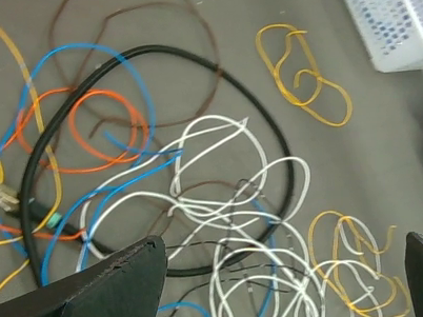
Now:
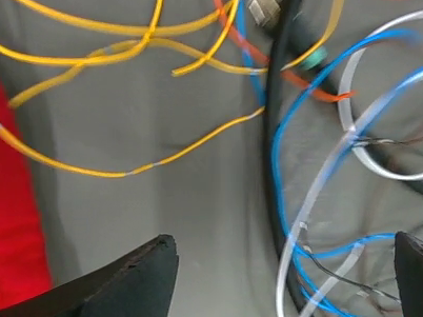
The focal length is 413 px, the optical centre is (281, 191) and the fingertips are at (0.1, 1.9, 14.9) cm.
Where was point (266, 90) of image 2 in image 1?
[26, 247]
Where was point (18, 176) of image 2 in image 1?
out of view
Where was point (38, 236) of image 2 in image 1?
out of view
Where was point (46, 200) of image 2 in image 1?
out of view
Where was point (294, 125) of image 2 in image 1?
[55, 262]
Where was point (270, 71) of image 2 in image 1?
[24, 236]
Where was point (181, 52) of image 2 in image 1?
out of view
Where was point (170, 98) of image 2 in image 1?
out of view
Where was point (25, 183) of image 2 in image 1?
out of view
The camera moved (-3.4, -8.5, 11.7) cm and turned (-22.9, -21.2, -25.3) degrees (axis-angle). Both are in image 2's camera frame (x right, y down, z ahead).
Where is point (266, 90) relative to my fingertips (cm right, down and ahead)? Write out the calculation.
Same point in image 1: (26, 247)
Lens distortion: small
With the camera's turn undone = (26, 247) rotated by (22.9, 21.2, 25.3) degrees = (227, 10)
Parallax in y = 10 − 90 = -80 px
Pixels from centre = 10 − 191 = -181 px
Depth = (focal length × move down − pixels from centre × move ahead) / parallax = (413 × (-8.5) − (-181) × 11.7) / (-80) = (-3510.5 − (-2117.7)) / (-80) = -1392.8 / (-80) = 17.4 cm
Right of the camera = (x − centre x) × depth / focal length = (266 − 281) × 17.4 / 413 = -0.6 cm
Down from the camera = (y − centre y) × depth / focal length = (90 − 191) × 17.4 / 413 = -4.3 cm
From the fingertips = (right, down, depth) − fingertips = (-0.6, -4.3, 17.4) − (0.1, 1.9, 14.9) = (-0.7, -6.2, 2.5) cm
Between the fingers? no
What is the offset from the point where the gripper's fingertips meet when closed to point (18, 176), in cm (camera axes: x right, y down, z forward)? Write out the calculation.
Same point in image 1: out of view, so can't triangulate
Depth ≈ 14.4 cm
Right of the camera = (x − centre x) × depth / focal length = (18 − 281) × 14.4 / 413 = -9.2 cm
Down from the camera = (y − centre y) × depth / focal length = (176 − 191) × 14.4 / 413 = -0.5 cm
From the fingertips = (right, down, depth) − fingertips = (-9.2, -0.5, 14.4) − (0.1, 1.9, 14.9) = (-9.3, -2.4, -0.5) cm
Between the fingers? no
